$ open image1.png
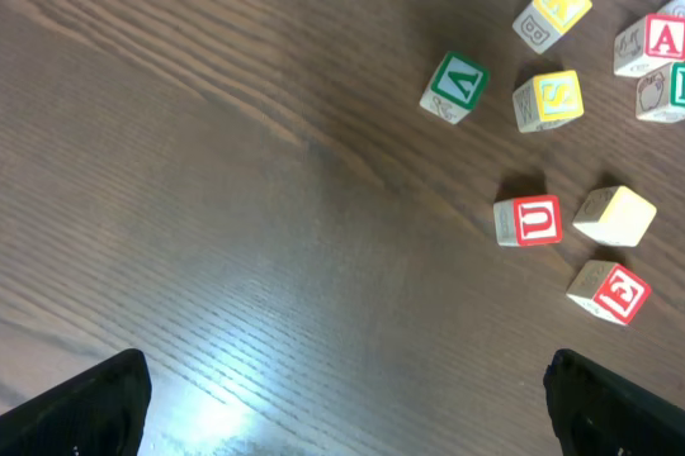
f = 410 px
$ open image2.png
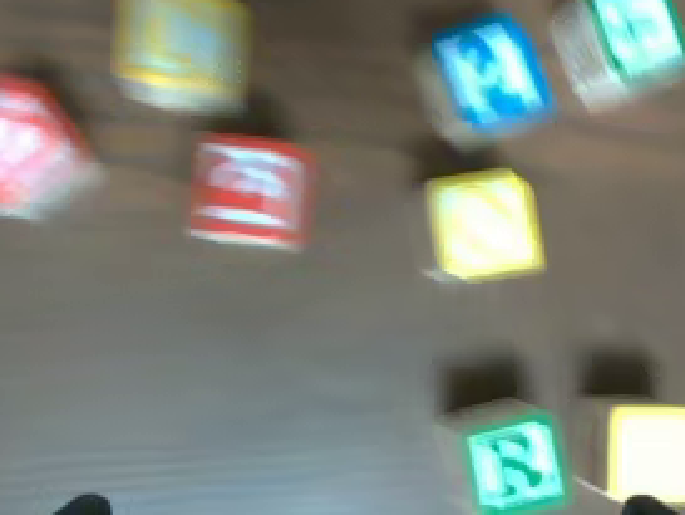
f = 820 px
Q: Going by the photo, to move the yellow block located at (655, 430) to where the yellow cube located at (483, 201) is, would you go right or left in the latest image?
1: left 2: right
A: 1
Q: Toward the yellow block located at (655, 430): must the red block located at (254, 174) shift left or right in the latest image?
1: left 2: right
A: 2
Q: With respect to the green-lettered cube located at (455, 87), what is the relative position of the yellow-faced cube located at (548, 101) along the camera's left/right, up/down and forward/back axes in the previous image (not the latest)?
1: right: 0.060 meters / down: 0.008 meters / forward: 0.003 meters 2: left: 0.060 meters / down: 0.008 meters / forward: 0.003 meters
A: 1
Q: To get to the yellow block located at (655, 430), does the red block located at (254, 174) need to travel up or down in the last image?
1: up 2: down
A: 2
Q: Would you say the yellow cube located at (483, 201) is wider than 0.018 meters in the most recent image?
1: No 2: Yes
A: 2
